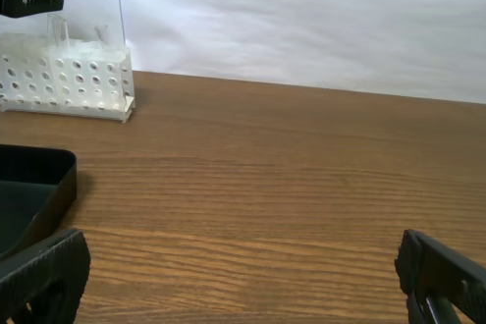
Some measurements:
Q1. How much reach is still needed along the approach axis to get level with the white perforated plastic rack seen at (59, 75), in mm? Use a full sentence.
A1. The gripper's remaining advance to be level with the white perforated plastic rack seen at (59, 75) is 343 millimeters.

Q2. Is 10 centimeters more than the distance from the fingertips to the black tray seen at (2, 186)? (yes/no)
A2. No.

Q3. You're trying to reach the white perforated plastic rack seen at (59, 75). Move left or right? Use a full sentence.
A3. The white perforated plastic rack seen at (59, 75) lies to the gripper's left.

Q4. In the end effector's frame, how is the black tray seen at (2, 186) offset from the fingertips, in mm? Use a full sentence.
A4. Using the gripper's own axes, the move from the fingertips to the black tray seen at (2, 186) is 254 millimeters left, 117 millimeters down and 197 millimeters forward.

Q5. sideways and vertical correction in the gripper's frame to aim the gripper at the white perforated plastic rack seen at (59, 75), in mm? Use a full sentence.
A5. Aligning the claw with the white perforated plastic rack seen at (59, 75) in the tool frame takes 249 millimeters left and 40 millimeters down.

